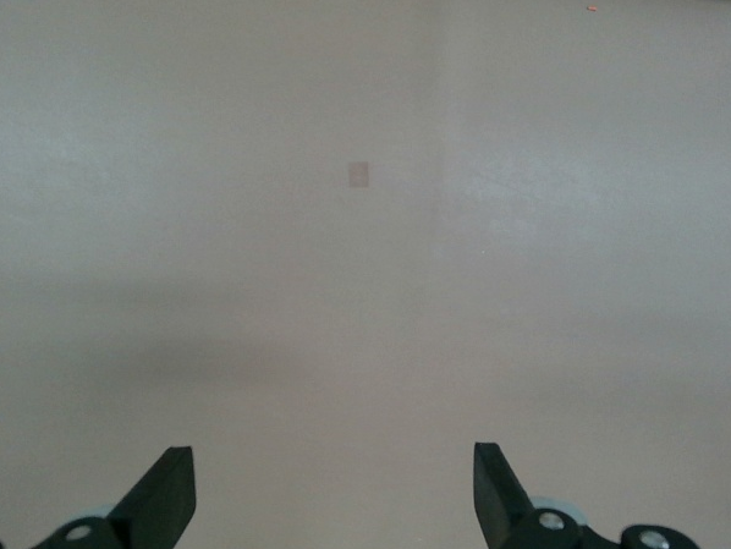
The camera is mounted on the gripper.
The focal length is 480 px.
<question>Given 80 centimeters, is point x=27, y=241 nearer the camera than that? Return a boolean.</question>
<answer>True</answer>
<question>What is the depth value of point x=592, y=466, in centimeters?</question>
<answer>62.1 centimeters</answer>
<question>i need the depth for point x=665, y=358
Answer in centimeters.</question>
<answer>61.0 centimeters</answer>
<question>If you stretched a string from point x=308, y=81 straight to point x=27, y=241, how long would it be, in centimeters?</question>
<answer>37.9 centimeters</answer>
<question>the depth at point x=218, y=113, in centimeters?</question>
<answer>54.8 centimeters</answer>
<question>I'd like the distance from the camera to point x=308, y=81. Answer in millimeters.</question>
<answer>549 millimeters</answer>
